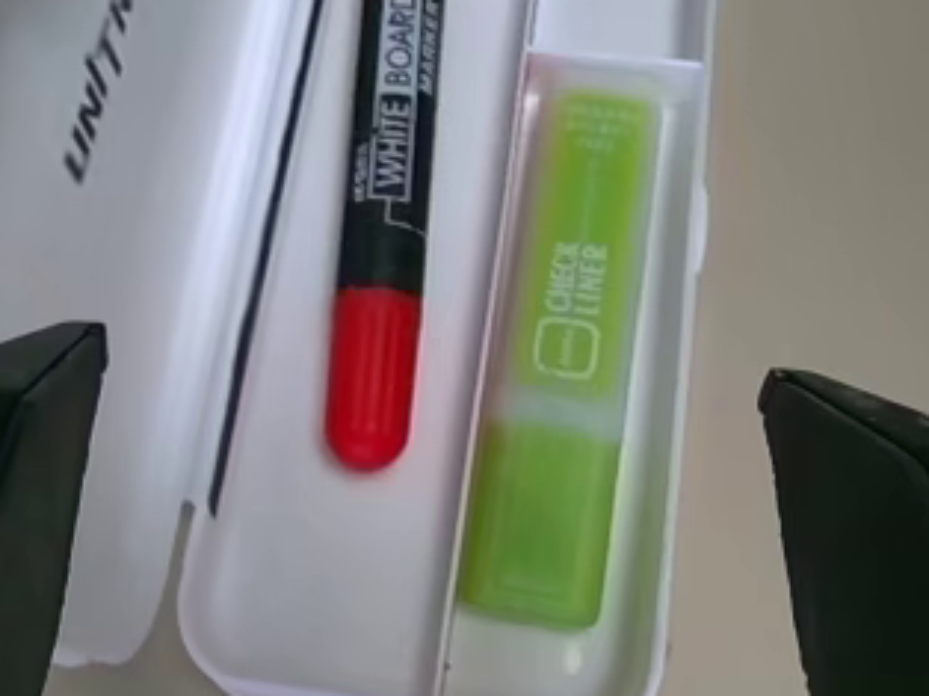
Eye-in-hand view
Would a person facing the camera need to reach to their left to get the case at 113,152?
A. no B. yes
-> A
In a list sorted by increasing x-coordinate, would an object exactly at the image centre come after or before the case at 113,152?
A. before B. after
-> B
